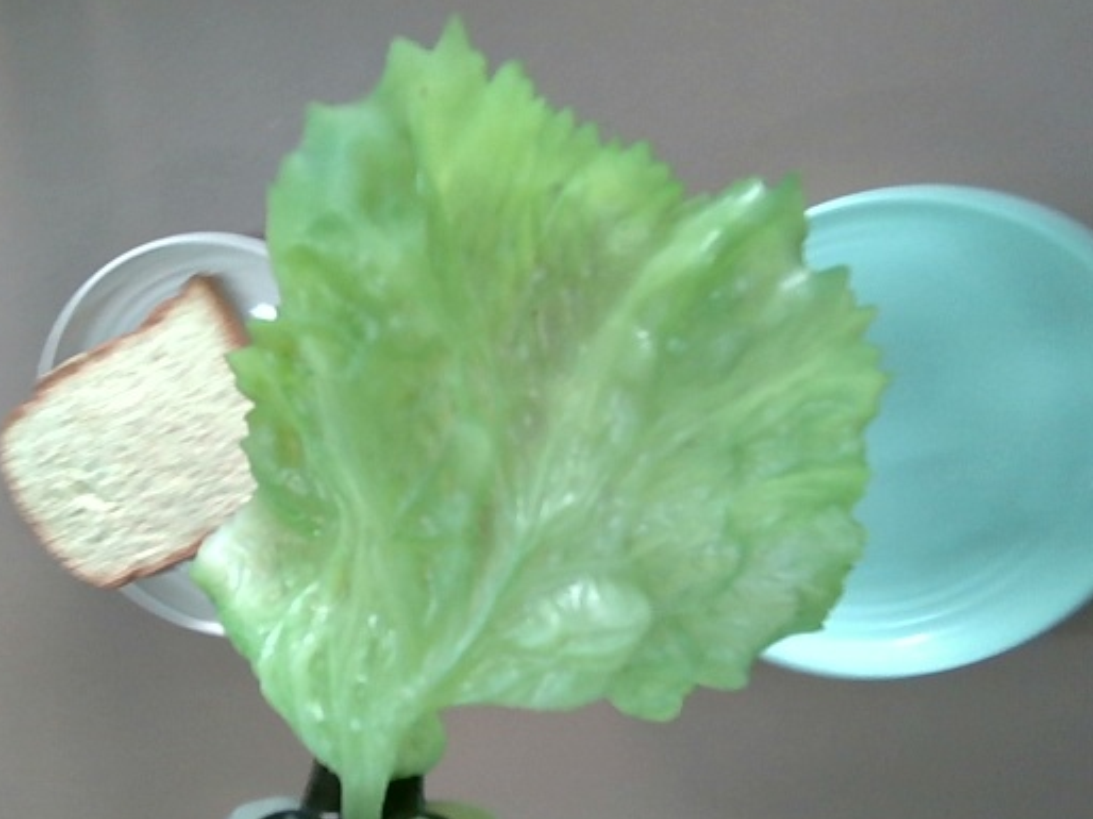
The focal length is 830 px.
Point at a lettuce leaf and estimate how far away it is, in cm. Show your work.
Pixel: (532, 426)
Opposite edges: (348, 106), (673, 716)
Apparent size = √((673 - 348)² + (716 - 106)²) = 691 px
Actual size ≈ 11.0 cm
Depth = focal length × actual size / apparent size = 830 × 11.0 / 691 = 13.2 cm
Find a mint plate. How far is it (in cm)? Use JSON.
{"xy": [1004, 447], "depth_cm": 32.9}
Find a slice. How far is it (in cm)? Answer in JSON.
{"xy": [130, 456], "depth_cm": 38.1}
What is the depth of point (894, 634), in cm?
35.0
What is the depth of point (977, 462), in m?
0.33
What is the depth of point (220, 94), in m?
0.37
